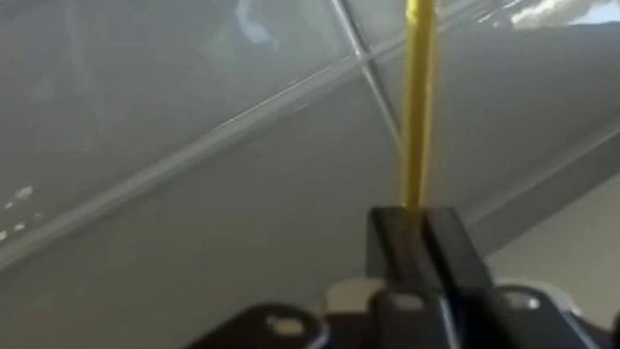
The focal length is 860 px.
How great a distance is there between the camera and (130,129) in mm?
392

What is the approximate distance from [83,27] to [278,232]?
0.448 feet

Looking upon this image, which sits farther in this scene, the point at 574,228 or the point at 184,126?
the point at 574,228

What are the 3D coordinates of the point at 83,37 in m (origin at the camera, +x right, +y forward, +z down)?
(-0.101, 0.379, -0.062)

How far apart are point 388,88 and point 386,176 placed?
4.5 centimetres

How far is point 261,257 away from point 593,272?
164 millimetres

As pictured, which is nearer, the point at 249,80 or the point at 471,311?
the point at 471,311

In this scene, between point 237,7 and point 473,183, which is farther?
point 473,183

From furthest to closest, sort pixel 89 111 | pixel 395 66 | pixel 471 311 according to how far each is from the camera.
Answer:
pixel 395 66
pixel 89 111
pixel 471 311

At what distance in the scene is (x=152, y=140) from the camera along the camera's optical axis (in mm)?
397

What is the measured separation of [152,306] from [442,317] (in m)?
0.302

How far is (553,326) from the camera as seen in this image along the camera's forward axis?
122mm

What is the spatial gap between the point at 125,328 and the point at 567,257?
8.96 inches

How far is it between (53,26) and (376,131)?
168 mm

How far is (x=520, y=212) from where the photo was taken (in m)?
0.482

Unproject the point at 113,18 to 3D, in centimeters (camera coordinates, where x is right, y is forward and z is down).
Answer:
(-8.9, 38.2, -7.1)

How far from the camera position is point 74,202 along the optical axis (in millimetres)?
387

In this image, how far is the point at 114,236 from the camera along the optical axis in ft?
1.300

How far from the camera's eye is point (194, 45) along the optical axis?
1.308ft

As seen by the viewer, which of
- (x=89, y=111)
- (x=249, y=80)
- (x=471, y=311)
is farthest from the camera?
(x=249, y=80)

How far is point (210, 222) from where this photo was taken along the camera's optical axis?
0.413 metres

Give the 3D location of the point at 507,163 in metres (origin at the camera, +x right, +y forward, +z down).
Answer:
(0.107, 0.474, -0.006)

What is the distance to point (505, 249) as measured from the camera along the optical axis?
480 mm
